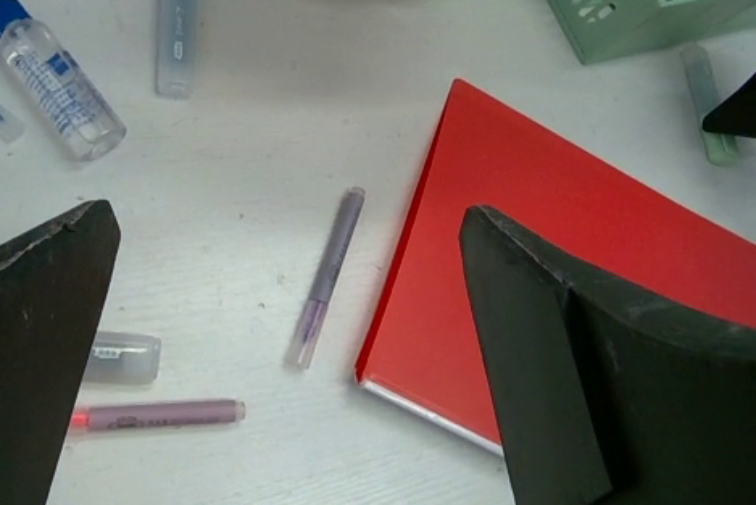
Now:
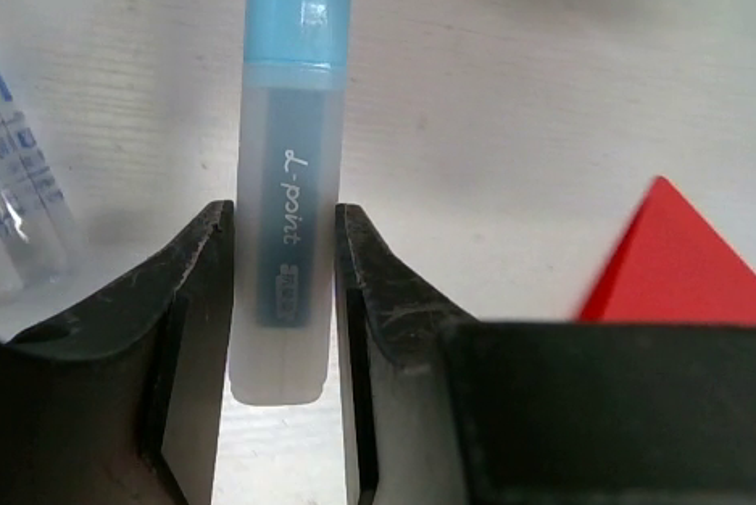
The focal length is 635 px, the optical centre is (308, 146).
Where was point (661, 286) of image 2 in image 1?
[476, 136]
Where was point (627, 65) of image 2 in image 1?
[415, 22]
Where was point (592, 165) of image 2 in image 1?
[408, 76]
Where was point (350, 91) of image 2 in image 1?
[248, 54]
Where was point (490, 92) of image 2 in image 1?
[332, 45]
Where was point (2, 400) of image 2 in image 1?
on the gripper
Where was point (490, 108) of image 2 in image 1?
[334, 53]
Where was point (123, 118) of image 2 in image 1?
[128, 79]
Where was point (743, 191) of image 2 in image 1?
[520, 81]
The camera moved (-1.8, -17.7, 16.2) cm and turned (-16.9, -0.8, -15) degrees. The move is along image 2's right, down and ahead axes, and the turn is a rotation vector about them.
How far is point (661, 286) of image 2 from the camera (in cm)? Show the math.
Same point in image 1: (476, 136)
Lens distortion: small
With the camera's turn undone = (476, 136) rotated by (16.9, 0.8, 15) degrees = (514, -8)
Shift in y = -8 − 286 = -294 px
Pixels from centre = -8 − 146 = -154 px
Depth = (focal length × move down − pixels from centre × move ahead) / shift = (635 × (-17.7) − (-154) × 16.2) / (-294) = (-11239.5 − (-2494.8)) / (-294) = -8744.7 / (-294) = 29.7 cm
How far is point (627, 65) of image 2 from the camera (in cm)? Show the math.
Same point in image 1: (415, 22)
Lens distortion: small
With the camera's turn undone = (415, 22) rotated by (16.9, 0.8, 15) degrees = (493, -151)
Shift in y = -151 − 65 = -216 px
Pixels from centre = -151 − 146 = -297 px
Depth = (focal length × move down − pixels from centre × move ahead) / shift = (635 × (-17.7) − (-297) × 16.2) / (-216) = (-11239.5 − (-4811.4)) / (-216) = -6428.1 / (-216) = 29.8 cm
